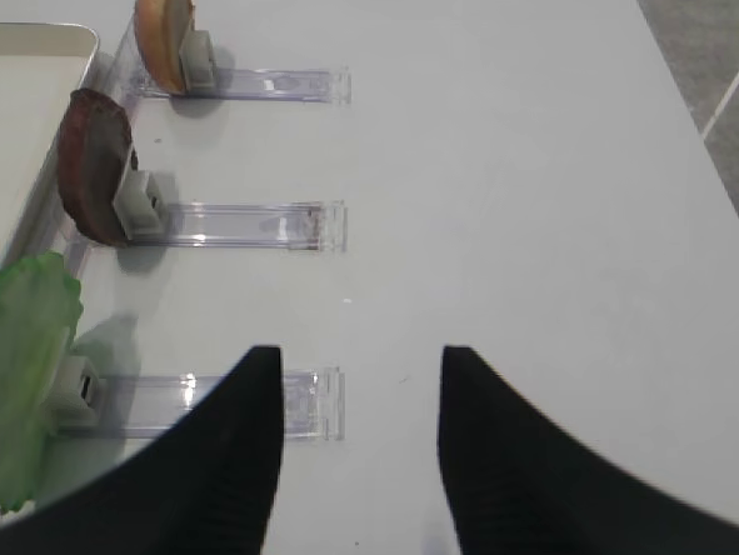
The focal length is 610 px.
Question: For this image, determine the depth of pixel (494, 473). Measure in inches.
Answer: Approximately 3.3 in.

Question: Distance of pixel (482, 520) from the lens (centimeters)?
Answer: Around 9.2 cm.

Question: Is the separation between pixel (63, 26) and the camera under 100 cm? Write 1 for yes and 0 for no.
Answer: 1

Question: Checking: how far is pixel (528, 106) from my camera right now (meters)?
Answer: It's roughly 0.489 m from the lens.

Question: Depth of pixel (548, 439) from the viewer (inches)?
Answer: 3.3 in from the camera.

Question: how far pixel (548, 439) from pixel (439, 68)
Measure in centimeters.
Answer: ~47.8 cm

